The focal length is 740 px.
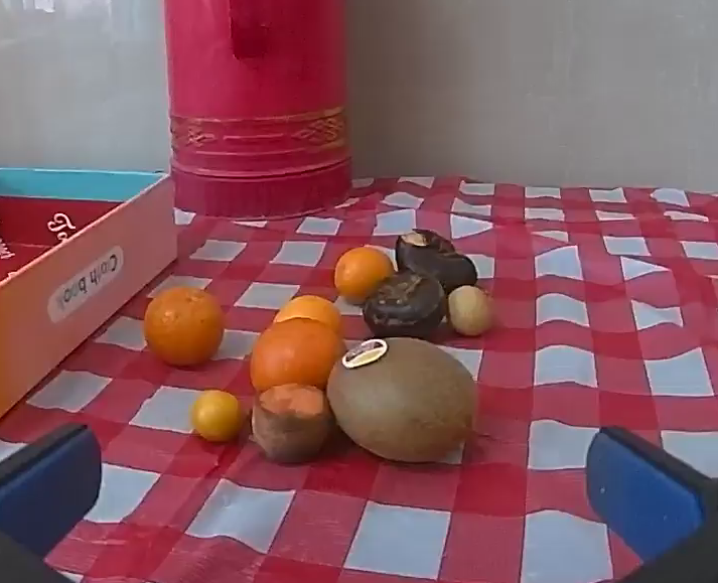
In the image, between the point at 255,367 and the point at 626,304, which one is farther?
the point at 626,304

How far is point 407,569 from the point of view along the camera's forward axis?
0.222 meters

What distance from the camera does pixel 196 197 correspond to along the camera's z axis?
55.5 cm

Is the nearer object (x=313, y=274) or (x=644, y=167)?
(x=313, y=274)

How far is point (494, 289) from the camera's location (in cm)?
41.9

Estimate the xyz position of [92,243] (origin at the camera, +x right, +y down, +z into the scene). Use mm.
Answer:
(-135, -24, 364)

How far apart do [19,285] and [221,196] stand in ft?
0.833

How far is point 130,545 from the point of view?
8.97 inches

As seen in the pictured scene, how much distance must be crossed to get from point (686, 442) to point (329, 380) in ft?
0.475

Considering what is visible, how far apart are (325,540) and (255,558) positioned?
24 mm

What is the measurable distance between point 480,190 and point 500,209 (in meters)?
0.054

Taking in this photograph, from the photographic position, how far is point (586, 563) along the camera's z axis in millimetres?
220

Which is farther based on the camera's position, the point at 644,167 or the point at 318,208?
the point at 644,167

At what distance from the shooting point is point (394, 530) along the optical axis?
24.0 centimetres

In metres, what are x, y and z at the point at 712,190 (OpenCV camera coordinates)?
(0.317, -0.087, 0.616)

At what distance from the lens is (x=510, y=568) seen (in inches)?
8.69

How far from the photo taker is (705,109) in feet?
1.945
